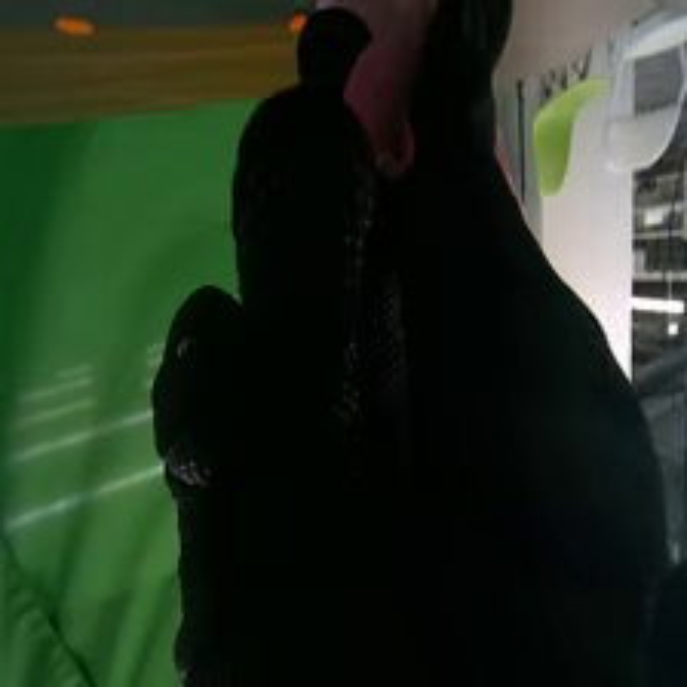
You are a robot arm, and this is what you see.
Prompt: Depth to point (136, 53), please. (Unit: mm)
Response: Around 255 mm.

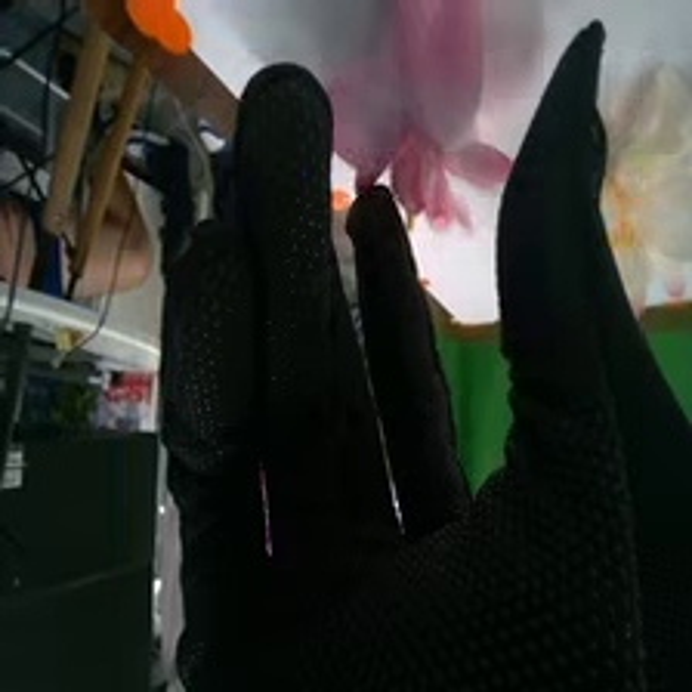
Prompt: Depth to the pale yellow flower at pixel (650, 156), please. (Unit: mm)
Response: Around 119 mm.

